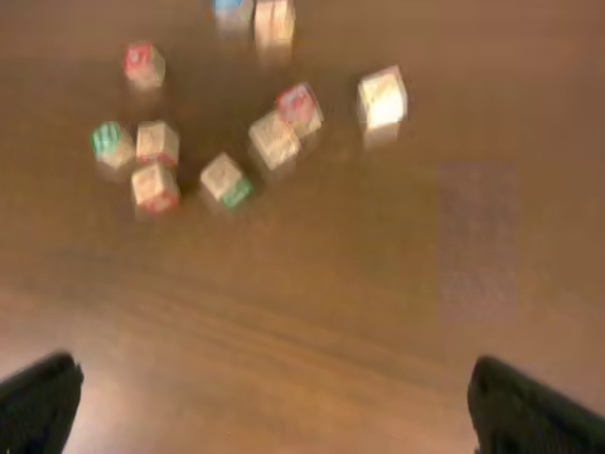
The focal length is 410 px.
**The spot at pixel (374, 47) farther than the spot at pixel (149, 431) by?**
around 0.060 m

**The spot at pixel (435, 56) farther than the spot at pixel (535, 259) by?**
around 0.065 m

**The spot at pixel (259, 101) farther than the spot at pixel (545, 433) by?**
around 0.334 m

